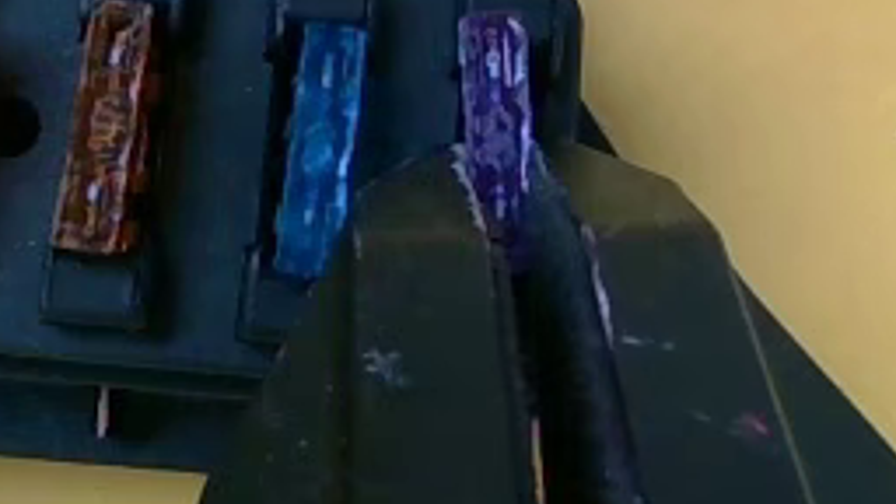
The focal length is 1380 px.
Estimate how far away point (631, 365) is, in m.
0.069
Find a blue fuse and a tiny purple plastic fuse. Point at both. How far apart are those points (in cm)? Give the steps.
Blue fuse: at (330, 57), depth ≈ 11.7 cm
Tiny purple plastic fuse: at (495, 40), depth ≈ 10.9 cm
Gap in the image plane ≈ 1.3 cm
Depth gap = 11.7 - 10.9 = 0.8 cm
Distance = √(gap in the image plane² + depth gap²) = √(1.3² + 0.8²) = 1.5 cm
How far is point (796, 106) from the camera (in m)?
0.153
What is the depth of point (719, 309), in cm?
7.3
